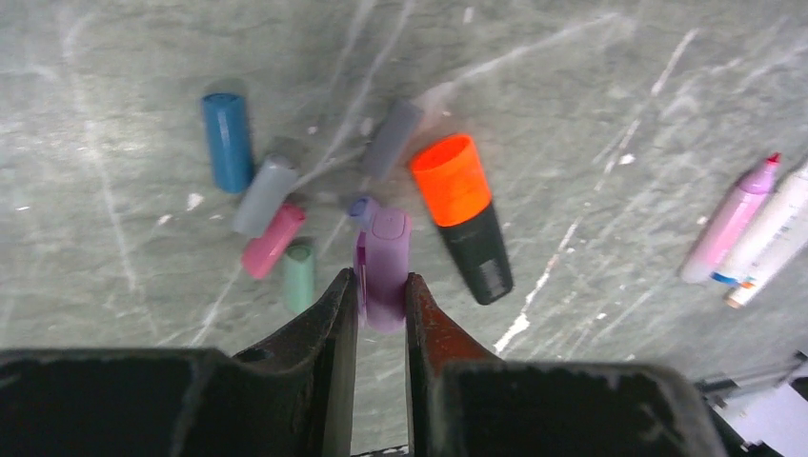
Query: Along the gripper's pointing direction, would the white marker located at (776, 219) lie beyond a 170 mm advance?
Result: no
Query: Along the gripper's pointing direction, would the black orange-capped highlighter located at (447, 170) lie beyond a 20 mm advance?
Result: yes
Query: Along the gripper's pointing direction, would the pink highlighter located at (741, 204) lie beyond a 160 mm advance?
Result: no
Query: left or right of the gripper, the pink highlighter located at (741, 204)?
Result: right
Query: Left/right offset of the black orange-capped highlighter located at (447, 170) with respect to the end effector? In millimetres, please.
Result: right by 23 mm
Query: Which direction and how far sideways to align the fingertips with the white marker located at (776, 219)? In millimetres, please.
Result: right by 277 mm
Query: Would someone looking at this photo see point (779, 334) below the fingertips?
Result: yes
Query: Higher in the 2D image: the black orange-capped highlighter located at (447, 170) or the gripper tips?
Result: the black orange-capped highlighter located at (447, 170)
